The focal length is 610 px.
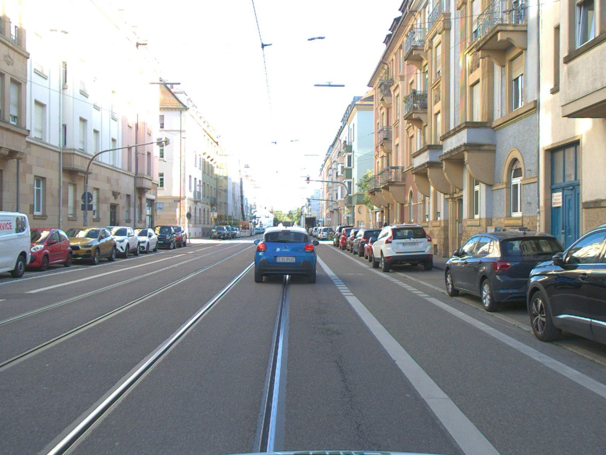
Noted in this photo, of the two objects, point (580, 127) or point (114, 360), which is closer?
point (114, 360)

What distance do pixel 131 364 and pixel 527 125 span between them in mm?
16478

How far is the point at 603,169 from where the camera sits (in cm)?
1486

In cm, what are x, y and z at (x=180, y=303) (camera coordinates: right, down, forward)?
(-243, 144, 1219)

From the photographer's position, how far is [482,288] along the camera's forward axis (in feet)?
39.6

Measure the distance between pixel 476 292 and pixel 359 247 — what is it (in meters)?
21.7

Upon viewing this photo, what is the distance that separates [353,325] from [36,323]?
5.02 meters

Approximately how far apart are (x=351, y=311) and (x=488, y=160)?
1363cm

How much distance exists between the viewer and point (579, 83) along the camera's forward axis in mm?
13842

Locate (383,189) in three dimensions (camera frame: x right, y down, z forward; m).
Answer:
(5.90, -2.67, 44.51)

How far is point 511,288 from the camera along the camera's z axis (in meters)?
11.2

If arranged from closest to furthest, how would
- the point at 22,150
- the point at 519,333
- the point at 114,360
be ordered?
the point at 114,360, the point at 519,333, the point at 22,150

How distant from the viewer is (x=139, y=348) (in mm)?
7788

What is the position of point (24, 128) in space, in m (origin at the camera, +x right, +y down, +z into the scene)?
(-12.08, -4.09, 26.60)

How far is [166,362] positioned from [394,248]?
1582 centimetres

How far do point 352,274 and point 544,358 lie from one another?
1281 cm

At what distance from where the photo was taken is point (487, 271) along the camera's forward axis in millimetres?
11829

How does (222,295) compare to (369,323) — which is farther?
(222,295)

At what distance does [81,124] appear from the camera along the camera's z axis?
35019 millimetres

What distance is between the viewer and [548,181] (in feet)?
60.0

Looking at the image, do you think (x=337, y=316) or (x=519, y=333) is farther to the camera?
(x=337, y=316)

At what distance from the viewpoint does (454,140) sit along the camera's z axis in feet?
80.3

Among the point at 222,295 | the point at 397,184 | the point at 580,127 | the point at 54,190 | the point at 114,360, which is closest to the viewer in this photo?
the point at 114,360
